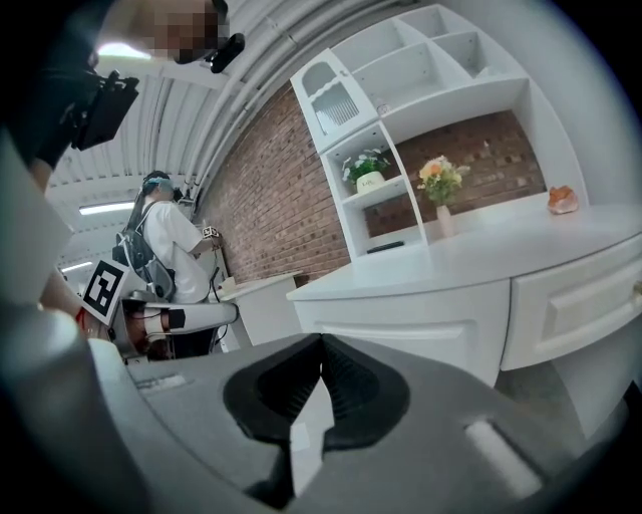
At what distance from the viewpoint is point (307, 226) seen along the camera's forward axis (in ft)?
3.652

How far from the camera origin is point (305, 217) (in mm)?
1110

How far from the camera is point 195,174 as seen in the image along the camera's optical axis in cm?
176.2

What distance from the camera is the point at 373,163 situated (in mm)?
530

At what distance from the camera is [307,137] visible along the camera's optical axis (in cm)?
96.2

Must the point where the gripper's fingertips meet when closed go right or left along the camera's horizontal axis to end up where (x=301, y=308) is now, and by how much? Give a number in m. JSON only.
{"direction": "left", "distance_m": 0.038}

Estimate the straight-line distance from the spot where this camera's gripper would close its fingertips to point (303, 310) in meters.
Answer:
0.225

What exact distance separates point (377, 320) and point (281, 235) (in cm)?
119.4

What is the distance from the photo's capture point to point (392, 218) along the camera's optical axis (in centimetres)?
76.4

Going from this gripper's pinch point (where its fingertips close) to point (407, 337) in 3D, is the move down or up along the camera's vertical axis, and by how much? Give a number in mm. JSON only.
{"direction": "down", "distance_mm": 69}

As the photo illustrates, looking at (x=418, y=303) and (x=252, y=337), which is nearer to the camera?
(x=418, y=303)

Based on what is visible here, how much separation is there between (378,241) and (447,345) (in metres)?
0.632

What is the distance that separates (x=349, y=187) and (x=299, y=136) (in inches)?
30.12

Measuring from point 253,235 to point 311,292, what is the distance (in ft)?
4.839

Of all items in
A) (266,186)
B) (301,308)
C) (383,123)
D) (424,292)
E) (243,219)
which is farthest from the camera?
(243,219)

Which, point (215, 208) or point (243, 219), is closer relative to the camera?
point (243, 219)

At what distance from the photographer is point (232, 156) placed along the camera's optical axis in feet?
5.242

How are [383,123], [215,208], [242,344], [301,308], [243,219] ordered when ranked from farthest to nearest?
1. [215,208]
2. [243,219]
3. [242,344]
4. [383,123]
5. [301,308]

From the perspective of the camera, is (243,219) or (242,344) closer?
(242,344)

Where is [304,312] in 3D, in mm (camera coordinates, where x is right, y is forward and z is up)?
(-39, 320, -122)

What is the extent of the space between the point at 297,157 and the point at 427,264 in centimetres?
118.9

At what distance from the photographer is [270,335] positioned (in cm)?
86.2

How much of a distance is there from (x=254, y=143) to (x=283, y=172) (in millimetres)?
662

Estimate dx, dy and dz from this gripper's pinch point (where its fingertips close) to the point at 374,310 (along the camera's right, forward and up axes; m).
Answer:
(0.089, 0.115, -0.030)

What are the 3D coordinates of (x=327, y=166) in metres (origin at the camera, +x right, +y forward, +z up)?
(0.024, 0.599, 0.397)

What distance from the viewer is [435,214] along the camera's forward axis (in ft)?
2.069

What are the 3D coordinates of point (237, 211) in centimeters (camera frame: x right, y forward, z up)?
(-103.9, 167.3, 56.6)
